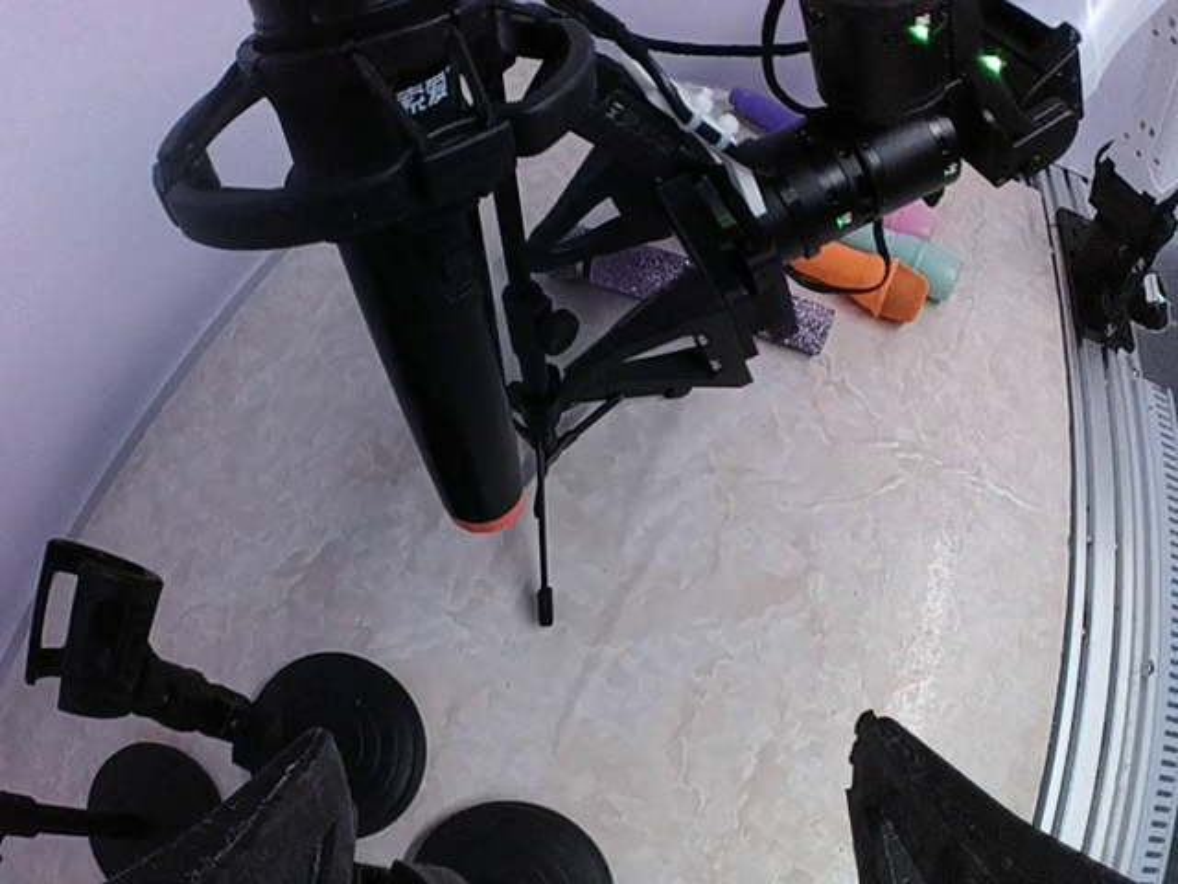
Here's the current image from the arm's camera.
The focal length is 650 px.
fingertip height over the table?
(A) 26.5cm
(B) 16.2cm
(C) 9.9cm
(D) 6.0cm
A
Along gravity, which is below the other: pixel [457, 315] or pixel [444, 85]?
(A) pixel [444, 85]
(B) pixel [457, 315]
B
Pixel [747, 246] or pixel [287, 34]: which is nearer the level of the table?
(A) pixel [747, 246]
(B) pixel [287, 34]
A
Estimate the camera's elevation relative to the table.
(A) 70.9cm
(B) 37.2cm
B
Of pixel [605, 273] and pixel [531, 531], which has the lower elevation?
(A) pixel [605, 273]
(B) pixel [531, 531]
B
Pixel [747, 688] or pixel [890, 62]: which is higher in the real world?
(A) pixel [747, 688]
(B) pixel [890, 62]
B
